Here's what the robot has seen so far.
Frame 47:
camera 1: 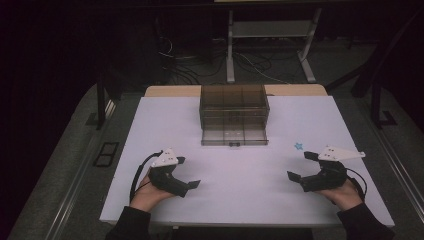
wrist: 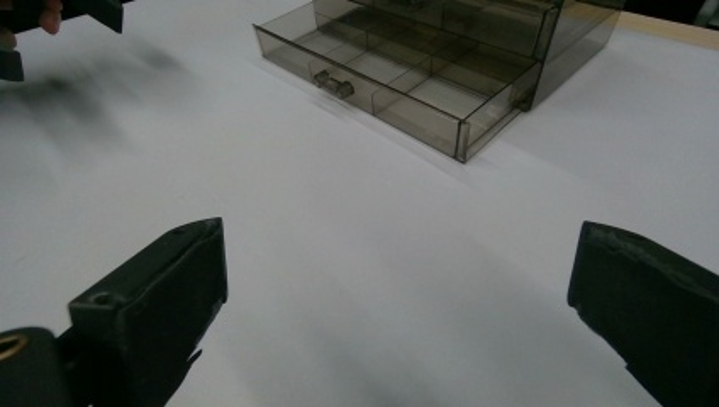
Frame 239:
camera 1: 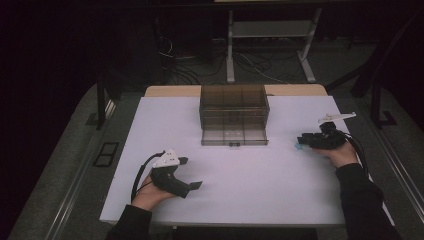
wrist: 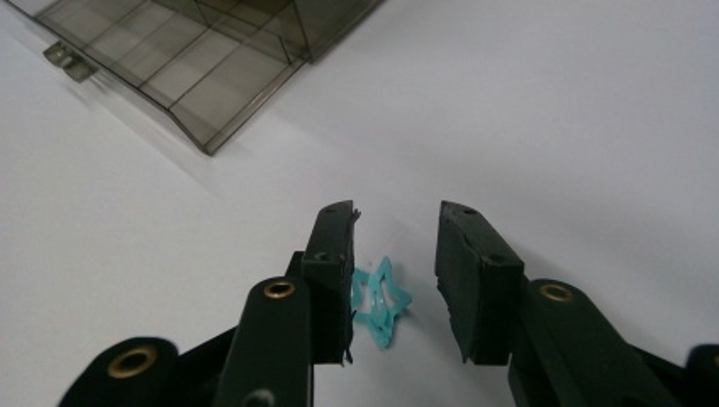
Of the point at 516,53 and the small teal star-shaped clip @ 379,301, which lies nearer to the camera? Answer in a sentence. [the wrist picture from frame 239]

Depth-wise, of the point at 516,53 and the small teal star-shaped clip @ 379,301, the nearer is the small teal star-shaped clip @ 379,301.

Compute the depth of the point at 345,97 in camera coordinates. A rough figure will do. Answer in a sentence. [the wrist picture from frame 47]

The range from the camera to the point at 345,97 is 281 mm.

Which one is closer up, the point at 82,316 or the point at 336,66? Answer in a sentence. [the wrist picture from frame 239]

Comparing how far the point at 82,316 and the point at 336,66 are from the camera, the nearer is the point at 82,316.

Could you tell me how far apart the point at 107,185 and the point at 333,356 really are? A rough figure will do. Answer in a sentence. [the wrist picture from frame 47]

Measured in 3D, the distance from the point at 107,185 to the point at 333,356 is 195 mm.

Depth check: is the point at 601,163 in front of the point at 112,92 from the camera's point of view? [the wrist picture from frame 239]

Yes

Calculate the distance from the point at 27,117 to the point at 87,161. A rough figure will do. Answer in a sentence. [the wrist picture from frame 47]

Measured in 3D, the distance from the point at 27,117 to the point at 87,161 is 106 mm.

